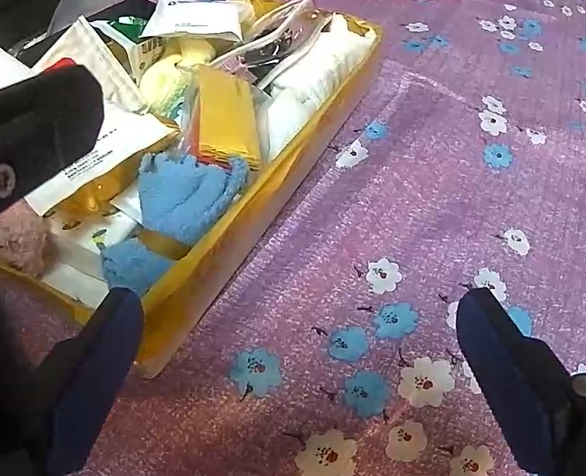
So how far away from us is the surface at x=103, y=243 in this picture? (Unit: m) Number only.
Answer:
0.196
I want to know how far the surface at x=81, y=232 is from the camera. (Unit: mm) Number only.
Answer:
199
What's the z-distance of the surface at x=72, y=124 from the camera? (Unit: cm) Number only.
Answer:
7.2
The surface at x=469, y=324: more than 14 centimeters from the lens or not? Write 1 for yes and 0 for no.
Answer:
0
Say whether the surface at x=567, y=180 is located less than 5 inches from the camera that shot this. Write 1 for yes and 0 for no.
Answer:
0
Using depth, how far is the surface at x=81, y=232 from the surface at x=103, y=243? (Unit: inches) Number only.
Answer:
0.6
